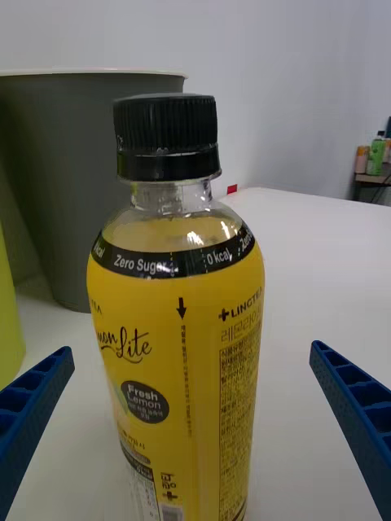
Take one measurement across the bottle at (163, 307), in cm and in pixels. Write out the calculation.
Real size ≈ 5.7 cm
Edge pixels: (90, 307), (262, 307)
Size in pixels = 262 - 90 = 172 px
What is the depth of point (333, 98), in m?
1.094
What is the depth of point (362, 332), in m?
0.305
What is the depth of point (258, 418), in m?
0.229
